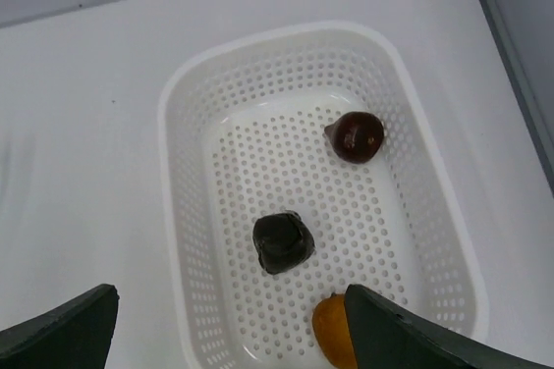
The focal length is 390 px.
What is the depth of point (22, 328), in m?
0.096
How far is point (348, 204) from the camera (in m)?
0.406
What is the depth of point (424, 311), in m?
0.357
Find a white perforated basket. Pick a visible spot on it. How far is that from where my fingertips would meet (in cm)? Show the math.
Where the fingertips would meet: at (230, 291), depth ≈ 14.9 cm
White perforated basket: at (247, 108), depth ≈ 45.5 cm
Ahead = object depth − fingertip depth = 45.5 − 14.9 = 30.6 cm
Right of the fingertips ≈ 1.2 cm
Down from the fingertips ≈ -17.5 cm
Distance = √(ahead² + right² + down²) = √(30.6² + 1.2² + (-17.5)²) = 35.3 cm
